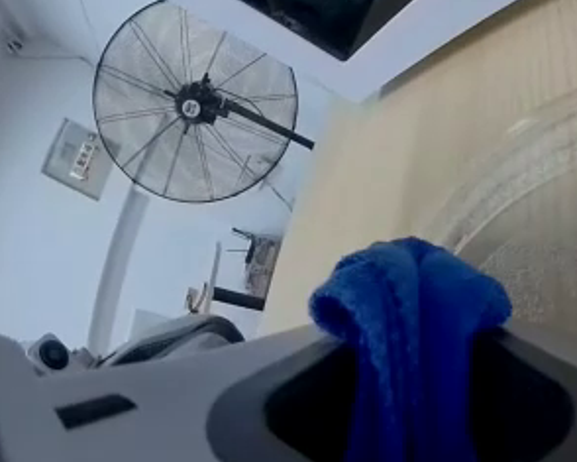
Question: Tell me how far it is between the folded blue cloth located at 407,368 and pixel 540,252.
Options: 0.06 m | 0.19 m | 0.11 m
Answer: 0.06 m

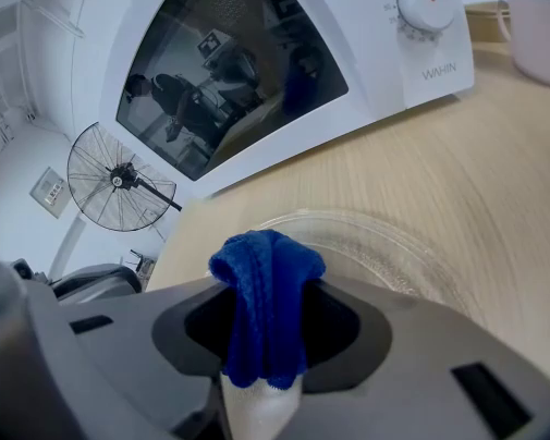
Question: Tell me how far it is between pixel 341,235 and the blue cloth located at 266,295.
Options: 0.04 m | 0.07 m | 0.03 m | 0.02 m
Answer: 0.07 m

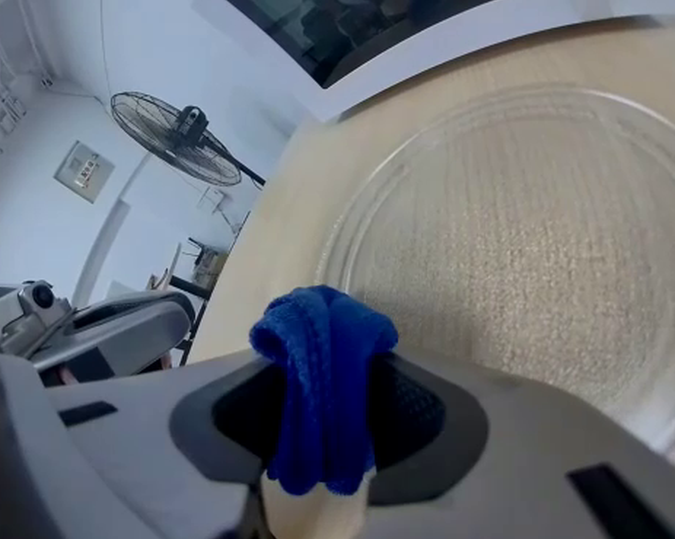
Question: Tell me how far it is between pixel 438,325 and the bunched blue cloth located at 320,386.
Options: 0.14 m | 0.21 m | 0.09 m | 0.06 m
Answer: 0.06 m

